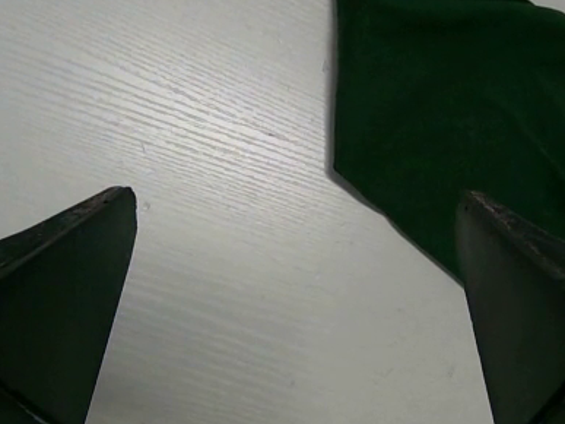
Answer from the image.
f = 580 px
Operator: What's the lateral misalignment of the green shirt at (470, 89) relative to the jaws?
Robot: My estimate is 10.2 centimeters to the right.
Operator: Determine if the end effector, advanced 30 centimeters along its pointing direction, would still be short of the green shirt at (470, 89). (yes/no)
Robot: No.
